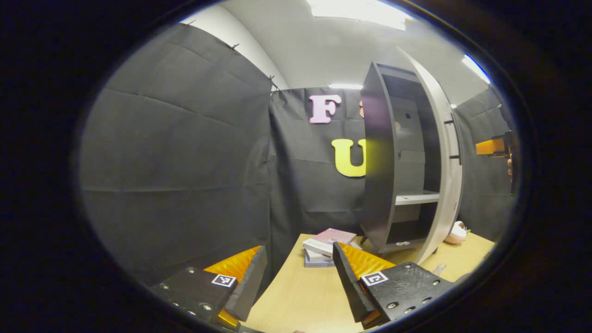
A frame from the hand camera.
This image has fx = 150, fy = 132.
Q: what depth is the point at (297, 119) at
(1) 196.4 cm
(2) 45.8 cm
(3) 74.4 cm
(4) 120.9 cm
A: (4)
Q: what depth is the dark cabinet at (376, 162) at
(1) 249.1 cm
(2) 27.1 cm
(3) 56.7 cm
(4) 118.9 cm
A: (3)
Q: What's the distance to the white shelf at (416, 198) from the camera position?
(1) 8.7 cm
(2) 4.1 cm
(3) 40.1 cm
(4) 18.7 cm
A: (3)
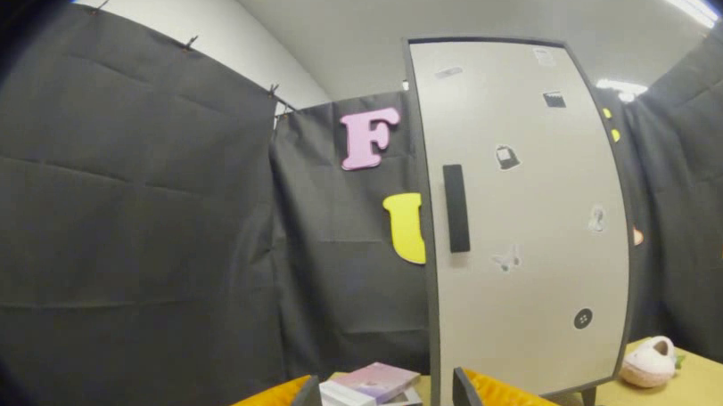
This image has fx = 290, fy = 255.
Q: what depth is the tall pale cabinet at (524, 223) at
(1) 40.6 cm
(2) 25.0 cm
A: (1)
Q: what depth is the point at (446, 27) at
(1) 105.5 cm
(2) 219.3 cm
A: (2)
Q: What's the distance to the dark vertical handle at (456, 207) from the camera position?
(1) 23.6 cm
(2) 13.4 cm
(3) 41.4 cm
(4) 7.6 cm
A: (3)
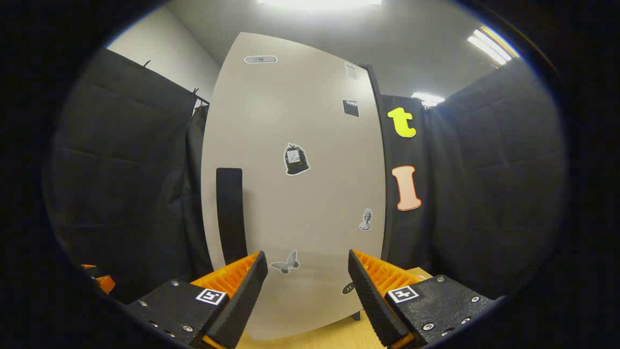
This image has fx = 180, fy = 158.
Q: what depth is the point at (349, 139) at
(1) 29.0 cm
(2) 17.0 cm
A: (1)
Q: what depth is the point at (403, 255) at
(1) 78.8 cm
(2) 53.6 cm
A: (1)
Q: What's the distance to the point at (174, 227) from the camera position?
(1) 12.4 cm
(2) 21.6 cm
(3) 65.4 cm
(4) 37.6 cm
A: (3)
